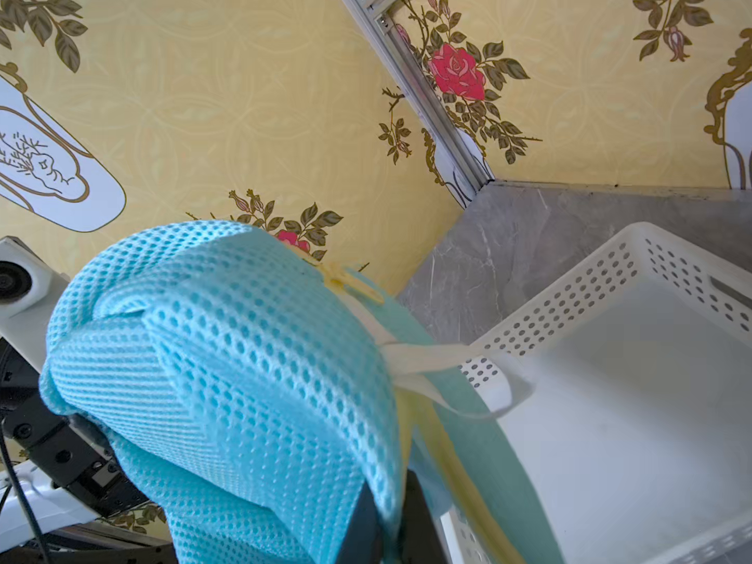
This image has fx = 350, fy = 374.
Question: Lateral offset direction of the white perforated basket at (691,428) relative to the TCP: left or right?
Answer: My answer: right.

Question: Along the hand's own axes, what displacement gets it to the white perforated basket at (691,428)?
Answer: Move 28.7 cm right, 17.0 cm down and 18.1 cm forward.

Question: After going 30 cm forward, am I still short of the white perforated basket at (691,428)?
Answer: nope

